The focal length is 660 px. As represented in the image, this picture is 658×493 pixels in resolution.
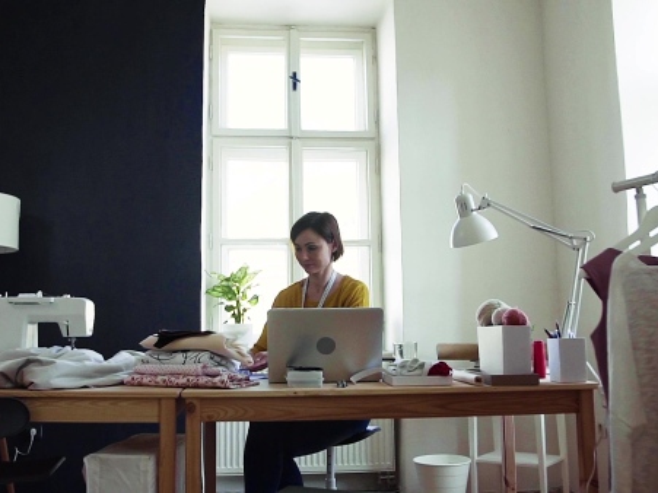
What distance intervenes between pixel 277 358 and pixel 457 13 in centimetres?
271

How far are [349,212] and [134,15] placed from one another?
1.68 metres

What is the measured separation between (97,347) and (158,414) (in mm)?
1756

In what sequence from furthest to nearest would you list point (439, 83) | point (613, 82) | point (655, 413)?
point (439, 83) > point (613, 82) > point (655, 413)

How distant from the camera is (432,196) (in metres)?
3.68

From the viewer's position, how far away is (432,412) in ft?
5.90

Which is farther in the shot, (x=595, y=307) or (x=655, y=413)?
(x=595, y=307)

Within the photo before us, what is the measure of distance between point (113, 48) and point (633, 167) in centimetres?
267

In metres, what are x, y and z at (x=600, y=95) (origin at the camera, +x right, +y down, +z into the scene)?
(1.29, -0.72, 3.25)

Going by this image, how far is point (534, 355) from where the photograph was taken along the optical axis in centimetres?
201

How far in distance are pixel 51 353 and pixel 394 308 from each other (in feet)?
7.27

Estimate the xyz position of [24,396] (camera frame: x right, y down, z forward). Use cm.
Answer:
(-80, 39, 169)

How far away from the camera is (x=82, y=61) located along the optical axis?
11.4 ft

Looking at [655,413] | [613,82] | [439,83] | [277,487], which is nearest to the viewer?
[655,413]

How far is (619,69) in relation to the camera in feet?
10.2

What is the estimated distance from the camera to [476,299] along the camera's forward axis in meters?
3.66

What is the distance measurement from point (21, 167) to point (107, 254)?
0.65 meters

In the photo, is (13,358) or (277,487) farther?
(277,487)

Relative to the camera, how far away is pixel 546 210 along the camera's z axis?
3.76 metres

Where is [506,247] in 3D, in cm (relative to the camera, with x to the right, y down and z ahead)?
(97, 0, 371)

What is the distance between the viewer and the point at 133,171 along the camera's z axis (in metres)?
3.44

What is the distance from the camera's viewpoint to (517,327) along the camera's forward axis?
1.83m
